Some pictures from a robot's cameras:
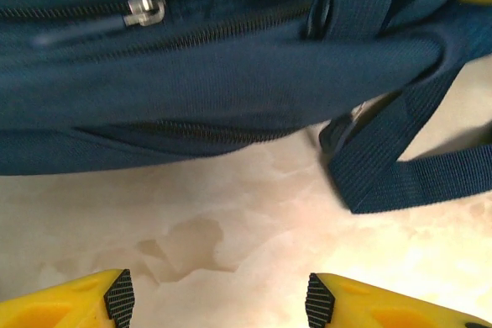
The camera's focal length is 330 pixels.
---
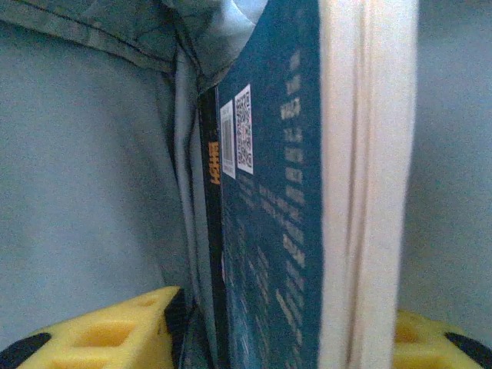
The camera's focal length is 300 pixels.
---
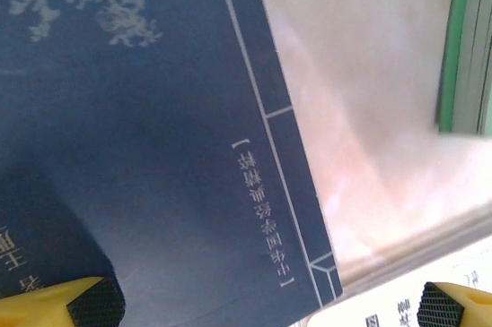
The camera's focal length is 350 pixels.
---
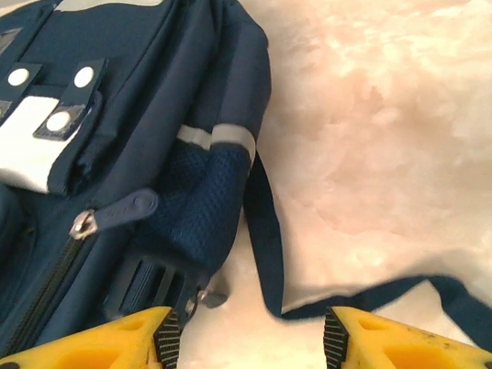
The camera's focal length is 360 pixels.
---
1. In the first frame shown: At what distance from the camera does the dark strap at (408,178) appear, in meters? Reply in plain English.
Seen from the camera, the dark strap at (408,178) lies at a depth of 0.170 m.
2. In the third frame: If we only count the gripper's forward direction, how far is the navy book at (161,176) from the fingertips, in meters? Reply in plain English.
The axial distance from the jaws to the navy book at (161,176) is 0.012 m.
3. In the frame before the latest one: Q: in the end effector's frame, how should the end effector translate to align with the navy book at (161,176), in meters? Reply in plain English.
The end effector points straight at the navy book at (161,176) after shifting 0.027 m left and 0.030 m up.
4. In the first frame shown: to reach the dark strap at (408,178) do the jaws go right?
yes
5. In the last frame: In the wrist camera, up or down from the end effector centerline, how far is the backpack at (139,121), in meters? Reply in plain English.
The tool-frame vertical offset from the gripper line to the backpack at (139,121) comes out to 0.021 m up.
